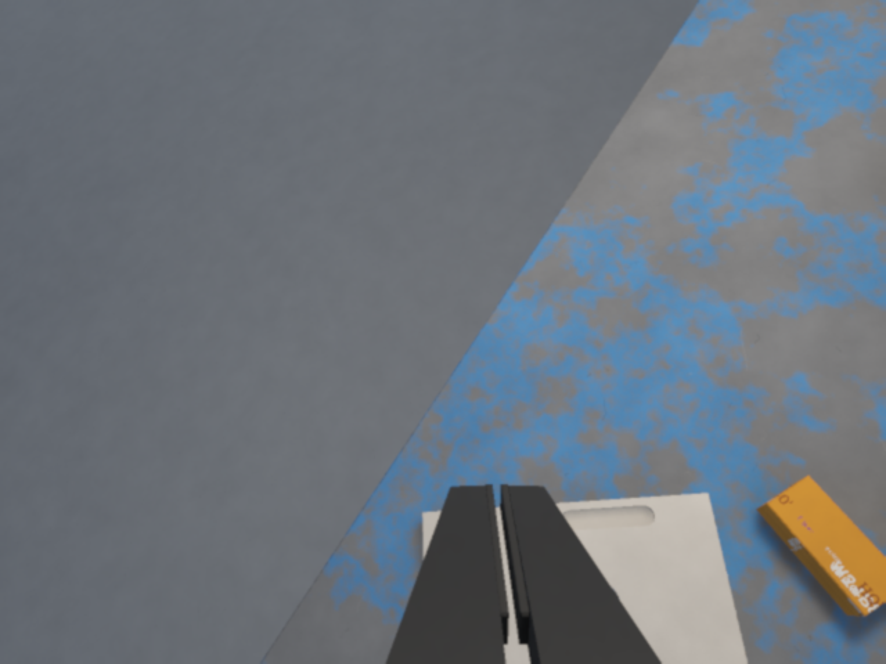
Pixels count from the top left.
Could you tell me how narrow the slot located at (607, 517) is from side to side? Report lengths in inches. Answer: 0.5 inches
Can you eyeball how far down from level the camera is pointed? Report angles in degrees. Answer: 61°
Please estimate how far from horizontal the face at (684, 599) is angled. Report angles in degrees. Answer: 0°
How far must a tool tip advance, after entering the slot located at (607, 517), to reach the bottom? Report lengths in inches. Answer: 0.2 inches
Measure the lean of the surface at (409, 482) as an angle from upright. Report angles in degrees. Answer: 90°
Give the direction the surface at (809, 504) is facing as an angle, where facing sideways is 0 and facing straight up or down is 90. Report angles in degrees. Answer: 90°
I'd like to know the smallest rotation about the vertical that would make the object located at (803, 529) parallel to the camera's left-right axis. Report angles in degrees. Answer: 60°
